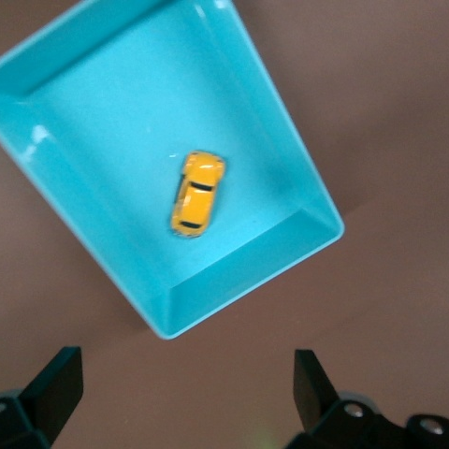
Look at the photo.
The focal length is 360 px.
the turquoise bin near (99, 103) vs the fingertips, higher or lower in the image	higher
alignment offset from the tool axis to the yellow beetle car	right by 0.000 m / up by 0.096 m
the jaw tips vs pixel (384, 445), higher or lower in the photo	higher
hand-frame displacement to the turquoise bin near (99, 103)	left by 0.122 m / up by 0.172 m / forward by 0.280 m
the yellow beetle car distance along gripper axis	0.285 m
